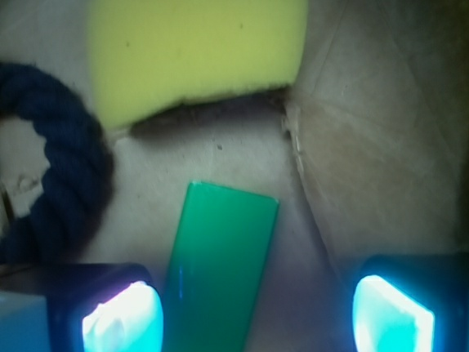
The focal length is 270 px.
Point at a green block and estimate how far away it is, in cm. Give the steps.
Location: (225, 227)
Edge pixels: (169, 270), (256, 291)
Size in pixels = sqrt((256 - 169)^2 + (291 - 270)^2) = 89 px
True size ≈ 2.8 cm
Depth = focal length * true size / size in pixels = 270 * 2.8 / 89 = 8.5 cm
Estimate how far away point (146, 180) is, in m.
0.094
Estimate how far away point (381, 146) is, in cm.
9.4
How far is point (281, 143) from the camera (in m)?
0.095
